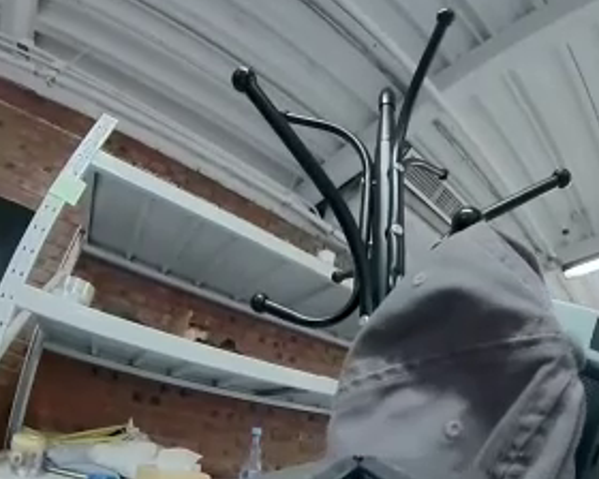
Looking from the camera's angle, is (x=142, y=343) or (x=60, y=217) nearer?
(x=142, y=343)

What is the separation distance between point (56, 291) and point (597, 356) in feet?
3.687

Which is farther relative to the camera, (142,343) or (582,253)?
(582,253)

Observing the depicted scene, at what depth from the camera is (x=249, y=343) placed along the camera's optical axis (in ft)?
5.226

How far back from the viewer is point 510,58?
1.176 metres

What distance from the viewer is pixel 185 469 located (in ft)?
2.312

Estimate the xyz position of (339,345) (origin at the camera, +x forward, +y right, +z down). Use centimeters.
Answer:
(189.0, 23.5, 64.7)

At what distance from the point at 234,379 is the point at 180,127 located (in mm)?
1345

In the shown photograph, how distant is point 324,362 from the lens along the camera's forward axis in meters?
1.792

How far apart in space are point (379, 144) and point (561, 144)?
76.86 inches

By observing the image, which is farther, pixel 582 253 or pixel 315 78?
pixel 582 253

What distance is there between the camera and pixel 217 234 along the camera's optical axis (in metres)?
1.120

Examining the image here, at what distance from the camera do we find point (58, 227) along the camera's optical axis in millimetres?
1280

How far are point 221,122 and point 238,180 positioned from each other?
16.24 inches

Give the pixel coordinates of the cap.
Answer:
(467,383)

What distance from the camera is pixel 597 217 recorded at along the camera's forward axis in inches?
75.71

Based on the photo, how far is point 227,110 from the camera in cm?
194.3

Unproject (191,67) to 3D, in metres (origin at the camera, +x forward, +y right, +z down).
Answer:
(1.731, -0.603, -0.954)
